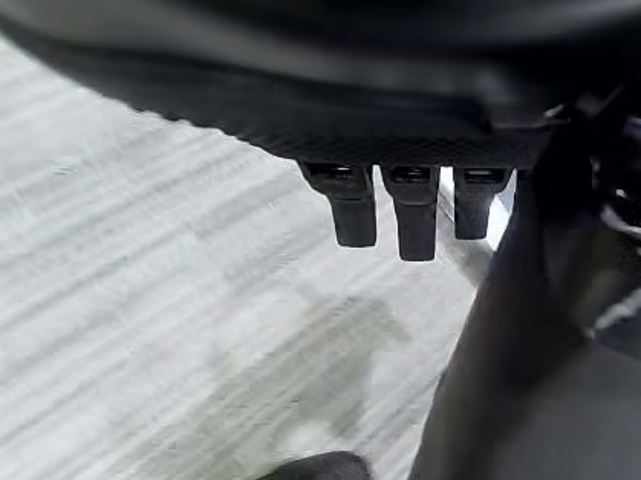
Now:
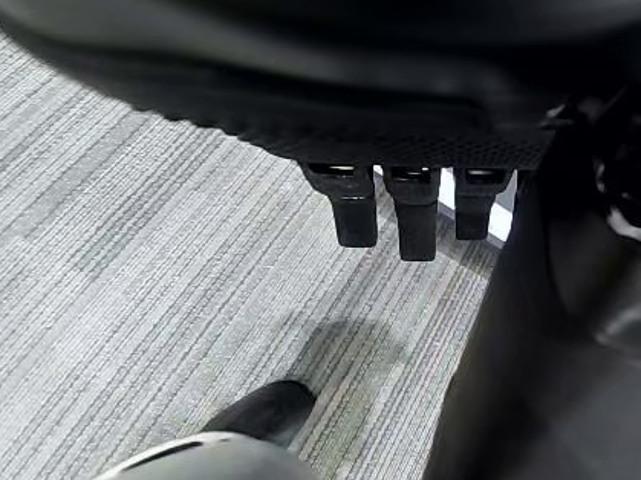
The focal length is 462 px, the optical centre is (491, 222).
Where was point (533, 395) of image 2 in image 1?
on the gripper
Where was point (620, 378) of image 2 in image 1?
on the gripper
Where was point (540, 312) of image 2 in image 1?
on the gripper
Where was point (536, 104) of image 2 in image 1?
on the gripper
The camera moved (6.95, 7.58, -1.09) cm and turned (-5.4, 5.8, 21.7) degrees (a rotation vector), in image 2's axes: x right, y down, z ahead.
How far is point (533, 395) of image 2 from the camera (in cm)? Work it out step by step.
In image 1: it moves with the camera, so can't triangulate
Depth ≈ 7.4 cm
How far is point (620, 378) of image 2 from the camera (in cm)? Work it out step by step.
In image 1: it moves with the camera, so can't triangulate
Depth ≈ 6.8 cm
